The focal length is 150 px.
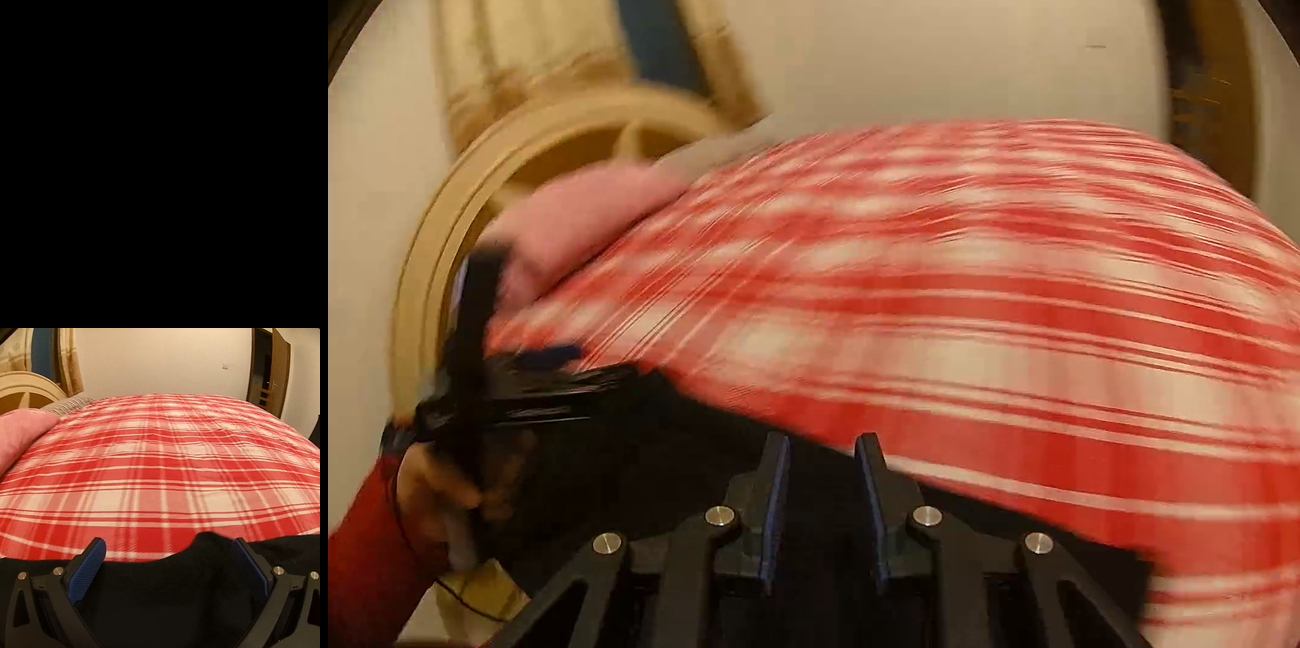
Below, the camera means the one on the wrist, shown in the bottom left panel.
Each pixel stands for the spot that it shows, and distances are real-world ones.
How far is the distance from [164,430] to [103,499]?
0.29 metres

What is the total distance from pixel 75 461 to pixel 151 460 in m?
0.18

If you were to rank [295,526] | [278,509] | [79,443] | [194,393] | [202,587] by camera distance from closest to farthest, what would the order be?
[202,587] → [295,526] → [278,509] → [79,443] → [194,393]

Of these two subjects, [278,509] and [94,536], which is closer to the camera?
[94,536]

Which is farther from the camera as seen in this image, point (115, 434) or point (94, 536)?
point (115, 434)

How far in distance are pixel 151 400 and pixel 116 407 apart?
0.771 feet

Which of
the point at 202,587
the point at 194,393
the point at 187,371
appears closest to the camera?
the point at 202,587

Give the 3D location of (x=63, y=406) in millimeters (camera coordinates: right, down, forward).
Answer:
(-661, -557, 755)

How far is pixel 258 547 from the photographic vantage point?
13.5 centimetres

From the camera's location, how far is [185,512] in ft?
0.65

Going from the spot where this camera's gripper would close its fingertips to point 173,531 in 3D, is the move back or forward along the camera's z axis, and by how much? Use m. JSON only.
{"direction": "forward", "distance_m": 0.047}

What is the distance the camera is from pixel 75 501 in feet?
0.69

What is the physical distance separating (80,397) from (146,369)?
99.0 cm

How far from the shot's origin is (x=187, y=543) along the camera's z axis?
165 mm

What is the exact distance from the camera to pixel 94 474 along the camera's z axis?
10.38 inches

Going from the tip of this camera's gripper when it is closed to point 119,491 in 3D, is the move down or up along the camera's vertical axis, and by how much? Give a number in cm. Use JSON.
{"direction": "up", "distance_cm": 3.7}

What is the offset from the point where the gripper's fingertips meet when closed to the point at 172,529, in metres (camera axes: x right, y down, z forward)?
(0.009, 0.009, 0.050)

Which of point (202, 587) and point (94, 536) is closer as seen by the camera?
point (202, 587)

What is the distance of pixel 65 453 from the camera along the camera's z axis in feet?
1.12

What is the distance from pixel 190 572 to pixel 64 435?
581 mm

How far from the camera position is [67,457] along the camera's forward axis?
32.9cm

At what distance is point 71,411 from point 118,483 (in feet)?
3.03

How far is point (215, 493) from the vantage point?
0.23m

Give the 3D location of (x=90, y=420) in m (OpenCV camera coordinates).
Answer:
(-0.308, -0.297, 0.562)

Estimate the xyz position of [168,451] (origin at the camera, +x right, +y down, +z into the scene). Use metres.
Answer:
(0.018, -0.081, 0.327)

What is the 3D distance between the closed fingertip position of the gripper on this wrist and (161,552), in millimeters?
40

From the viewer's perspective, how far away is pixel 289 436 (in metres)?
0.50
